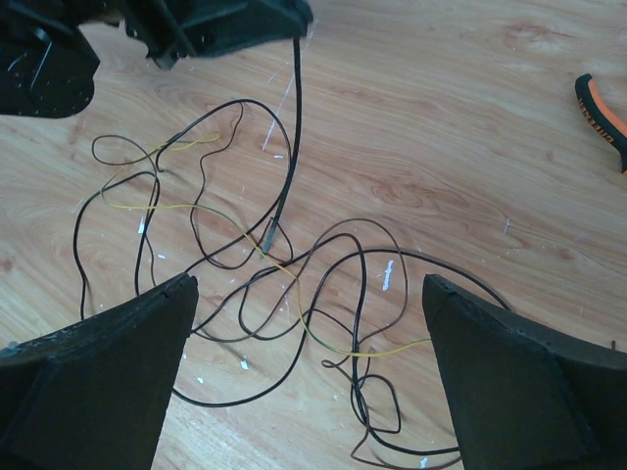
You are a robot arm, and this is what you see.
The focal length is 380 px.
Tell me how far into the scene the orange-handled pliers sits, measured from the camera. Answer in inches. In camera coordinates, the orange-handled pliers has a depth of 11.5 in.
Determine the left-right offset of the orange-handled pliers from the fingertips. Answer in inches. Measured sideways from the fingers, the position of the orange-handled pliers is 9.3 in to the right.
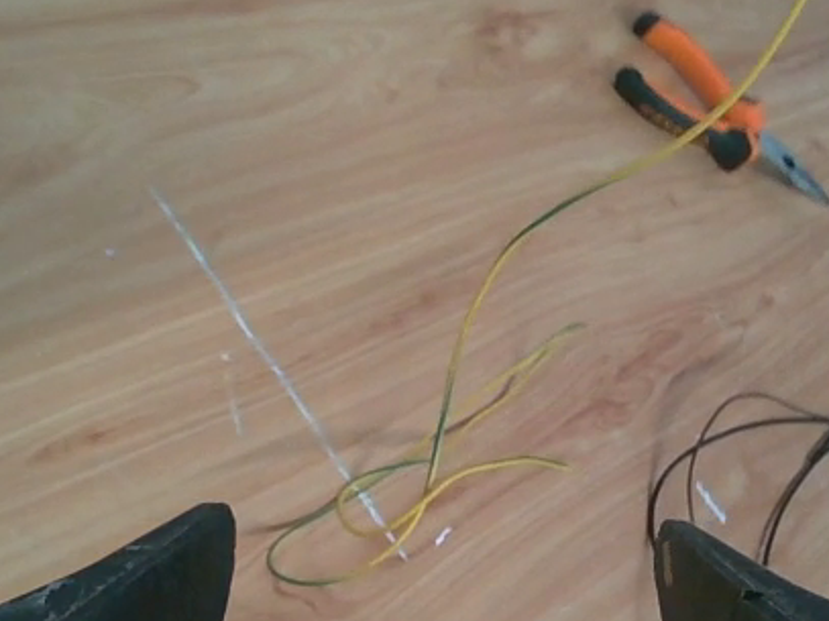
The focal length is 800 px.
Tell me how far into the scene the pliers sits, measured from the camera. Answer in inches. In camera coordinates, the pliers has a depth of 17.4 in.
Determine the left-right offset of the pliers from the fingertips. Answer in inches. Measured sideways from the fingers, the position of the pliers is 6.3 in to the right.
